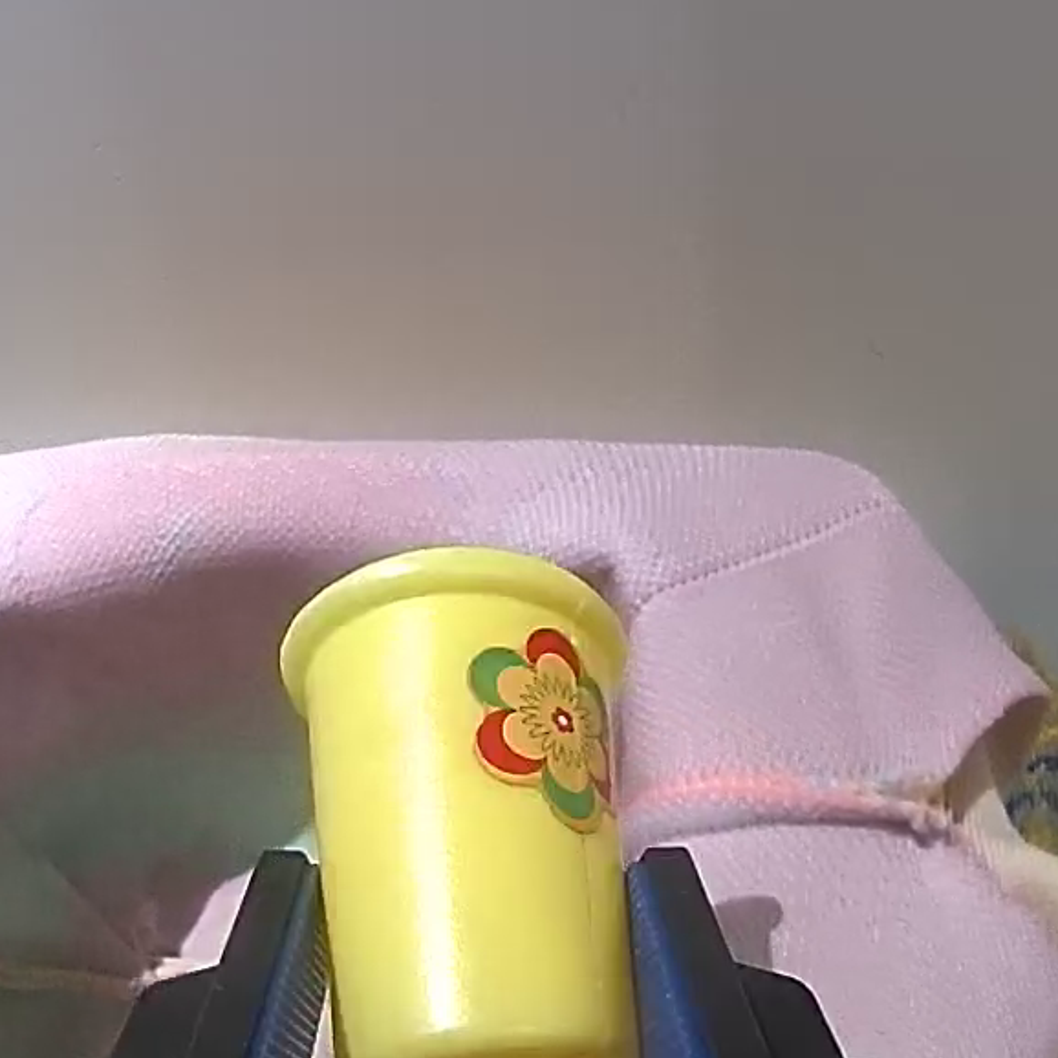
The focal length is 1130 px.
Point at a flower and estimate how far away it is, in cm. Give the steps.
Position in the image: (540, 729)
Endpoints: (530, 635), (550, 806)
Span in the image = √((550 - 530)² + (806 - 635)²) = 172 px
True span ≈ 1.8 cm
Distance = focal length · true span / span in the image = 1130 · 1.8 / 172 = 11.8 cm
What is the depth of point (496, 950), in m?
0.102
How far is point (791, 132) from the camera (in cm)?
30.7
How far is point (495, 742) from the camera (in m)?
0.111
